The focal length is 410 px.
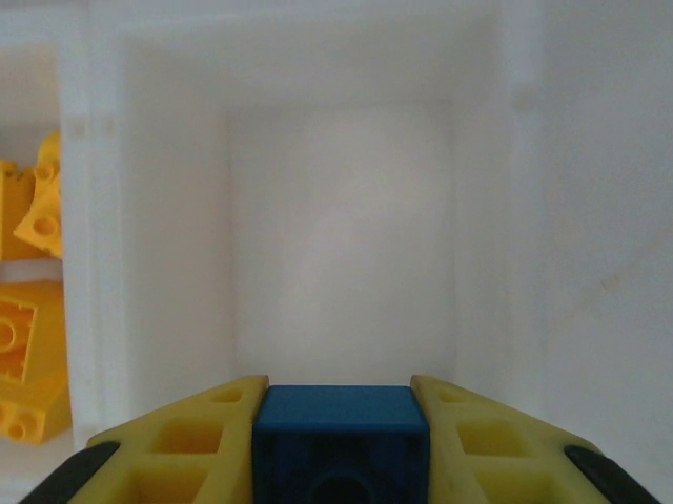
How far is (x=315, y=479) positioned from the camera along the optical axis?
7.0 cm

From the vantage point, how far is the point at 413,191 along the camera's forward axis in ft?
0.570

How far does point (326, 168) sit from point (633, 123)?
125 mm

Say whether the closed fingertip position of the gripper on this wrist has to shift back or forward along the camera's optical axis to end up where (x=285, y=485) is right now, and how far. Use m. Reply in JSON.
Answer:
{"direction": "back", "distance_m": 0.023}

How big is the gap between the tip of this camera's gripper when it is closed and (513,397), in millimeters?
44

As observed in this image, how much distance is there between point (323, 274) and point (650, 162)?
0.457ft

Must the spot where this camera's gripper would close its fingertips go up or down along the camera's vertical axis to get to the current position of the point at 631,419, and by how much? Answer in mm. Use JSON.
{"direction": "down", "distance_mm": 35}

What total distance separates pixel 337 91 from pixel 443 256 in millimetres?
79

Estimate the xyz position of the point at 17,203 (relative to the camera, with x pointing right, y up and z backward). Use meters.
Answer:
(-0.135, 0.021, -0.175)

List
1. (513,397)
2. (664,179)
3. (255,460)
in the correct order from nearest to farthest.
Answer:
(255,460) → (513,397) → (664,179)

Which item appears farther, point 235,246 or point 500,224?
point 235,246

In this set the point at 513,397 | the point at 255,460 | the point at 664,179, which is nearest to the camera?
the point at 255,460

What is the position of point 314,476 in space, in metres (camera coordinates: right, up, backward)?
(-0.003, -0.038, -0.070)

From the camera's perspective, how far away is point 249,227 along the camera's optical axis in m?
0.184

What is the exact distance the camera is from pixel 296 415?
7.2 cm

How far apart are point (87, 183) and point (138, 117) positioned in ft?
0.077

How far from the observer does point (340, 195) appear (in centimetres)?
17.8

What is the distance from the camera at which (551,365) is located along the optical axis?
0.170 m

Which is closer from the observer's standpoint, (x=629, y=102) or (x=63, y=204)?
(x=63, y=204)

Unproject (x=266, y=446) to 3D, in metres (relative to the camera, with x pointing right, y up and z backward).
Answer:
(-0.011, -0.032, -0.067)

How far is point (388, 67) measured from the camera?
0.138 m

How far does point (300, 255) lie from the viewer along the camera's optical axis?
7.14 inches

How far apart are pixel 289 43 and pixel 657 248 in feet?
0.525

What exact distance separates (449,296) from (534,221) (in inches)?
3.08

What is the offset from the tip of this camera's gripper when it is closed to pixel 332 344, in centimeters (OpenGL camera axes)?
(-0.2, -0.7, -8.7)

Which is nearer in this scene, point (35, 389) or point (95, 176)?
point (95, 176)

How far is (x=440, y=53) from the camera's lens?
0.125 metres
